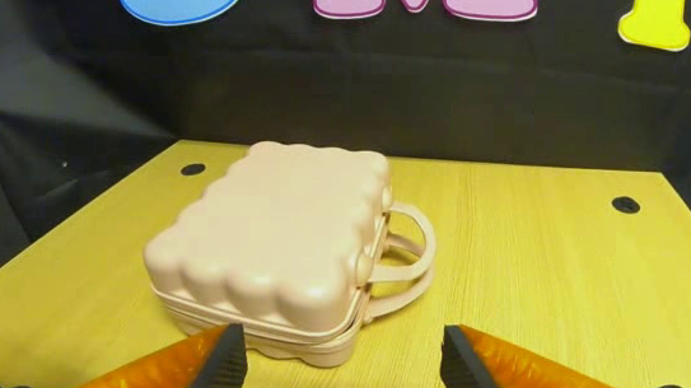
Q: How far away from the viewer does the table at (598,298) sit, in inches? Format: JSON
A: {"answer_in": 17.6}
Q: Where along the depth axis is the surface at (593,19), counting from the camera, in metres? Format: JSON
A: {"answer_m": 0.525}
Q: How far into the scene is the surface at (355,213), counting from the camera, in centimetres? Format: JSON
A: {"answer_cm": 42.2}
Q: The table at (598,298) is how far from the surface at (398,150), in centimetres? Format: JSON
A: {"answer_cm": 48.5}
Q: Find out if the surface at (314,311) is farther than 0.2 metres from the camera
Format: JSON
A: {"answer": true}
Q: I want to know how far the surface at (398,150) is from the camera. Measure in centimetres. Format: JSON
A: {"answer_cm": 78.9}
